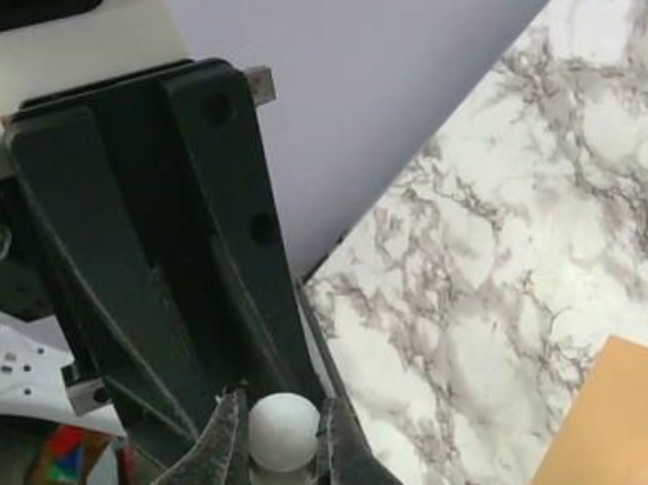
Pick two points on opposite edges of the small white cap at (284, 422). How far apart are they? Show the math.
Actual size ≈ 1.7 cm
Endpoints: (284, 394), (284, 472)
Apparent size = 472 - 394 = 78 px
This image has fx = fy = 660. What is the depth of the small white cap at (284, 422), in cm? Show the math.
Distance = focal length * actual size / apparent size = 660 * 1.7 / 78 = 14.4 cm
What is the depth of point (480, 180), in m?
0.652
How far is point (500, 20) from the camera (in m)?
0.717
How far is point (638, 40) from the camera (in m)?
0.565
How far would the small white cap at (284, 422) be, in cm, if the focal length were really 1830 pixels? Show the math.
Distance = focal length * actual size / apparent size = 1830 * 1.7 / 78 = 39.9 cm
